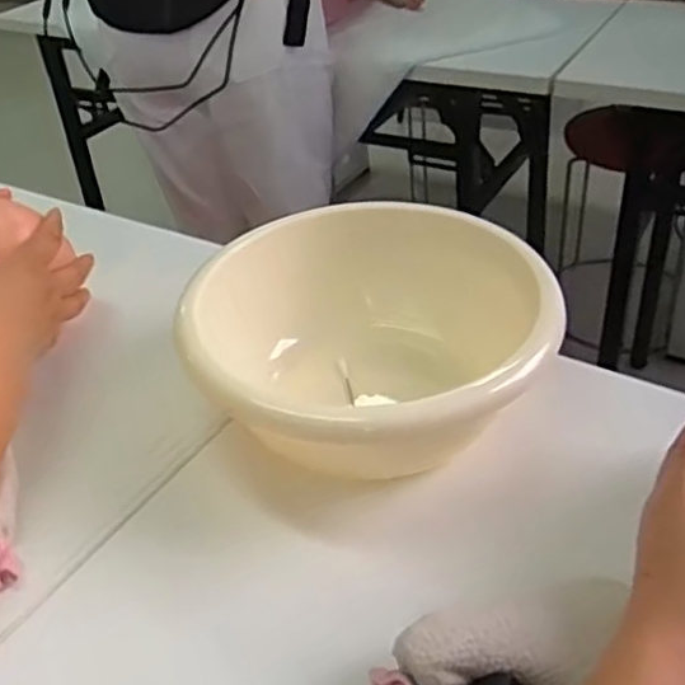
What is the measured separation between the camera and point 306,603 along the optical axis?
0.456m

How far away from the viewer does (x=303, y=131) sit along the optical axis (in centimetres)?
117.5

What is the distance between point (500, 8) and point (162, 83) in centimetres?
66.2

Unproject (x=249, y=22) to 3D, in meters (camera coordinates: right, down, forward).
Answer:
(-0.126, -0.433, 1.031)

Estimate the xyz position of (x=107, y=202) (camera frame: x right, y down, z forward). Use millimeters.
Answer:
(-576, -344, 1889)

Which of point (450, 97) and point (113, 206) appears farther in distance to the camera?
point (113, 206)

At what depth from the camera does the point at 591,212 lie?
1.952 metres

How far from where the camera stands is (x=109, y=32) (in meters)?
1.094

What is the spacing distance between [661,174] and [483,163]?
0.292 metres

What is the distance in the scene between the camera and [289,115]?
1.135 meters

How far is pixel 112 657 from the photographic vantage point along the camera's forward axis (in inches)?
17.47

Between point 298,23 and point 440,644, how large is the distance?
35.93 inches

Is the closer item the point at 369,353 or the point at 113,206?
the point at 369,353

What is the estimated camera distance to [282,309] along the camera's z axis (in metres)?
0.598

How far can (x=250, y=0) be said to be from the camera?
1.015m

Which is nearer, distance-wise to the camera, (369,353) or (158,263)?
(369,353)

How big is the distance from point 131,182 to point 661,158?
1.176 meters

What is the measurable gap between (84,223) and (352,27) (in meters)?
0.801

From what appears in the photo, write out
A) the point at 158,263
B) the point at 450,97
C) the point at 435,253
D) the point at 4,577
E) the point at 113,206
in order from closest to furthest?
the point at 4,577 → the point at 435,253 → the point at 158,263 → the point at 450,97 → the point at 113,206

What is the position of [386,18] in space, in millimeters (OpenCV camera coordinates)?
(82, -600, 1416)

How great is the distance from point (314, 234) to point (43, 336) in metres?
0.213

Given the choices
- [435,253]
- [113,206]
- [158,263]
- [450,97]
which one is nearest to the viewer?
[435,253]

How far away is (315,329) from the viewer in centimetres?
59.9
